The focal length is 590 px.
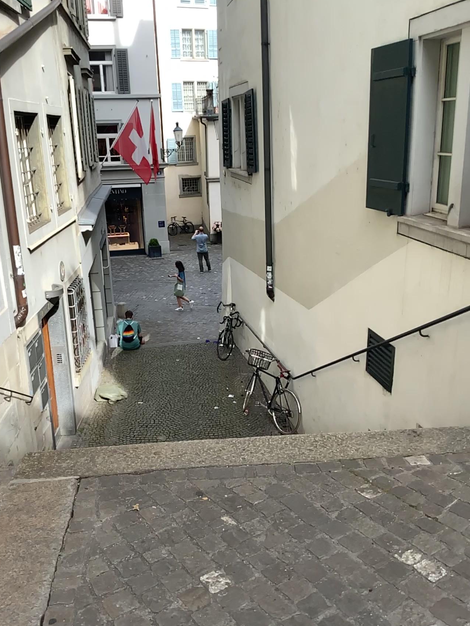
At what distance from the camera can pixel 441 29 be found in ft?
13.5

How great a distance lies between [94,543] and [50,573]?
211mm

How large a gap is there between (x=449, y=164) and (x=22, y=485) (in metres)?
3.59

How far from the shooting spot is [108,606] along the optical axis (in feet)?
6.53

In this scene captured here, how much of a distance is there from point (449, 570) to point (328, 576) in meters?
0.43

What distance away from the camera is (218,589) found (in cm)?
205

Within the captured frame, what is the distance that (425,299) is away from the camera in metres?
4.64

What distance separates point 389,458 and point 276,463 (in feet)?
1.83

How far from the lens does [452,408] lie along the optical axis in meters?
4.61

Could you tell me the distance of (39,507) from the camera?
255 cm

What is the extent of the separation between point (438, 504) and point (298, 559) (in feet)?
2.29

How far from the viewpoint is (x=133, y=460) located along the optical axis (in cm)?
296

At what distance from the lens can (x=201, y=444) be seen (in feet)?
10.1

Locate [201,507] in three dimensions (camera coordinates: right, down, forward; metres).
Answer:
(-0.14, 0.85, 2.55)

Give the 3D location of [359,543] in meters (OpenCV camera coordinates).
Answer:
(0.48, 0.89, 2.26)

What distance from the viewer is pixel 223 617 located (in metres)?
1.93

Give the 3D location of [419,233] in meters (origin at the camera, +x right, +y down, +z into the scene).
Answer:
(1.43, -0.62, 4.57)

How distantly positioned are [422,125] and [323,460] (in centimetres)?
280
